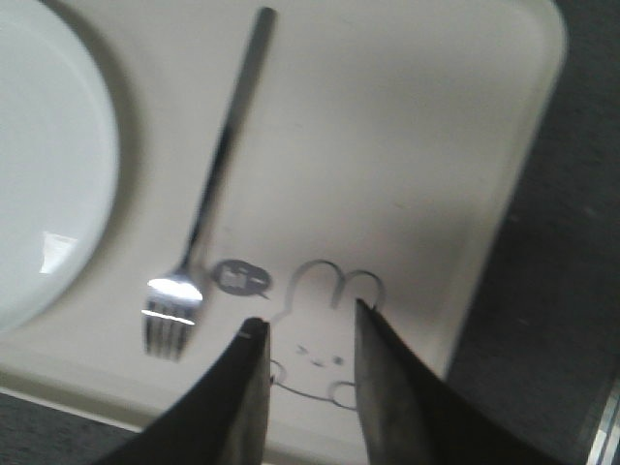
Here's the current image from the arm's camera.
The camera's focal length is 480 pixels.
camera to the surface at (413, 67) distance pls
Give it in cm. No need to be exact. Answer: About 24 centimeters.
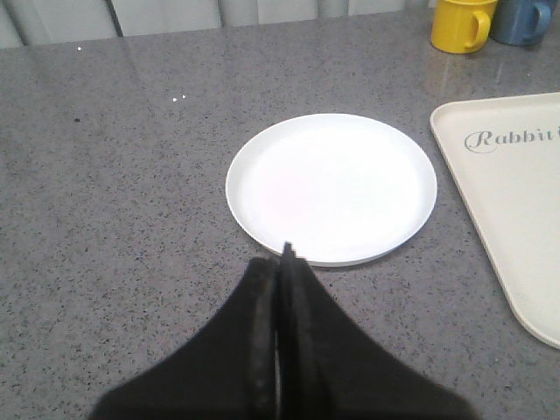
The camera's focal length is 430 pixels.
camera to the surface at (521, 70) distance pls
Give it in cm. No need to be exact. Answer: About 50 centimeters.
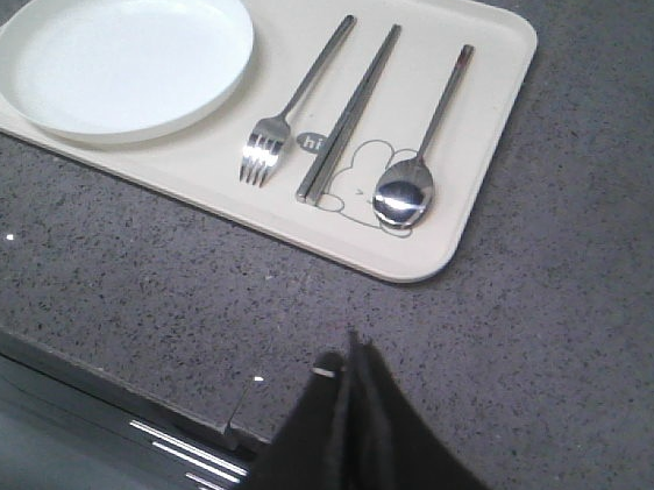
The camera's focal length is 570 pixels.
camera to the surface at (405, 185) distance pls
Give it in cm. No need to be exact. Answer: About 36 centimeters.
